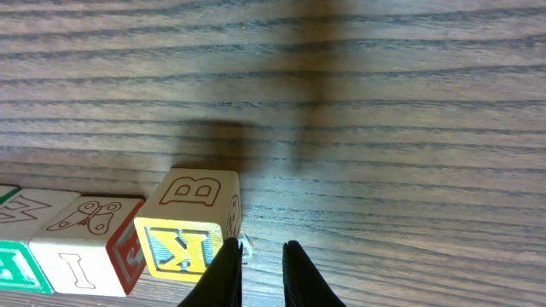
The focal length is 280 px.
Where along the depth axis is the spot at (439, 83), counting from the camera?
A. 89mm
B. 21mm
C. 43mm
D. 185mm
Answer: A
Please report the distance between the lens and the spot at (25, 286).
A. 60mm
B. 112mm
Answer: B
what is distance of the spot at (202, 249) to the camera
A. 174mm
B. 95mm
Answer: B
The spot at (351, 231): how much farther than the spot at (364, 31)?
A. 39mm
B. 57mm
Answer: A
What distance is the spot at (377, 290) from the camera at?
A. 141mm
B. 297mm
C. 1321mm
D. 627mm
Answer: A
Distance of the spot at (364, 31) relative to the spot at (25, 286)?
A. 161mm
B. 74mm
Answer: A
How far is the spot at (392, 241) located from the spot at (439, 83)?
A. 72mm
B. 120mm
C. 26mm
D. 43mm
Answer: A
